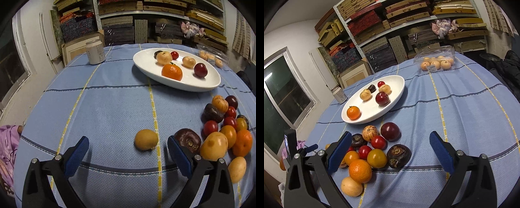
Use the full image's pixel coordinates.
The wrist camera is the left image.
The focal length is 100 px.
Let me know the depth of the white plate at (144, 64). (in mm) 256
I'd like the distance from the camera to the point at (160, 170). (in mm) 102
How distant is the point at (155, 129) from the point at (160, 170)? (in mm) 61
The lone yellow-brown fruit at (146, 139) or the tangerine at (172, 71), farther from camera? tangerine
